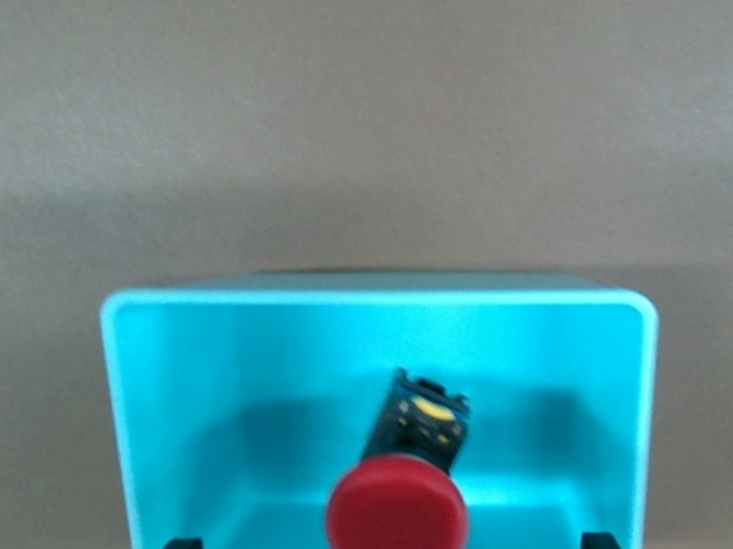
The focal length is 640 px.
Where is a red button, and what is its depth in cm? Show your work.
Location: (396, 517)
Edges: (327, 521), (468, 521)
Size in the image = 468 - 327 = 141 px
Real size ≈ 3.7 cm
Distance from the camera = focal length * real size / size in the image = 640 * 3.7 / 141 = 16.8 cm
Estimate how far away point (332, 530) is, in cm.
16.8
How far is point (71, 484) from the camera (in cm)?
25.5
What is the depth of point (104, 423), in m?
0.249
